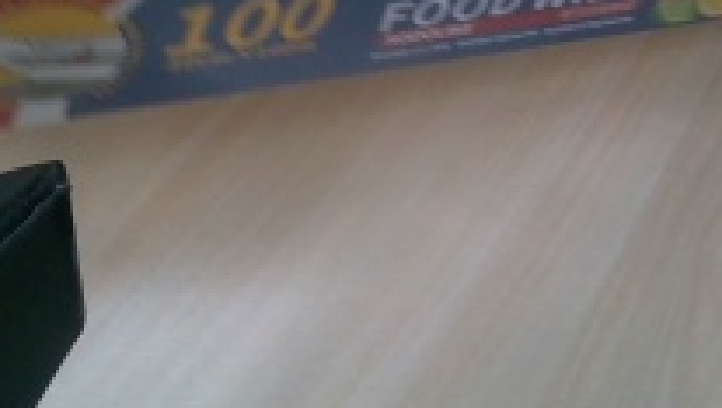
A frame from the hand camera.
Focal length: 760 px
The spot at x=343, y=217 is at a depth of 9 inches.
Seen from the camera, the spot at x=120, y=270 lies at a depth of 8 inches.
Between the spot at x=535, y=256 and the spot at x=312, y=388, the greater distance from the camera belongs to the spot at x=535, y=256.
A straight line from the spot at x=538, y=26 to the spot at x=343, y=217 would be 3 inches long.
